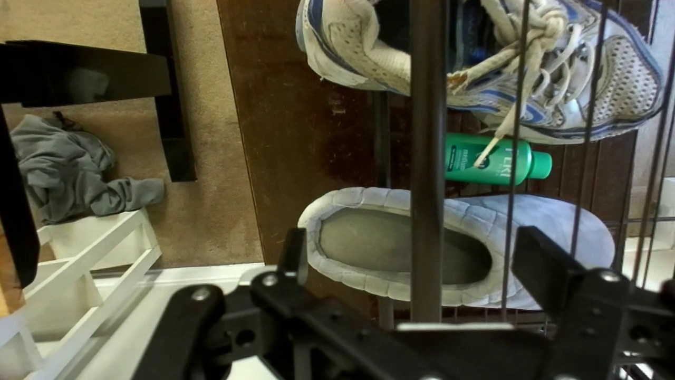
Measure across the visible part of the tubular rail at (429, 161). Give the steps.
Actual size: about 1.3 cm
Endpoints: (411, 161), (443, 161)
Size in pixels = 443 - 411 = 32 px
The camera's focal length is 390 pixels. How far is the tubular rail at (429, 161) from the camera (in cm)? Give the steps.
Depth = focal length * actual size / size in pixels = 390 * 1.3 / 32 = 15.8 cm
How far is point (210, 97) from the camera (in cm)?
121.7
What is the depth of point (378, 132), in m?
0.325
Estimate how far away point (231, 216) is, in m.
1.344
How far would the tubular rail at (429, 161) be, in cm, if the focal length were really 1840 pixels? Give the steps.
Depth = focal length * actual size / size in pixels = 1840 * 1.3 / 32 = 74.8 cm
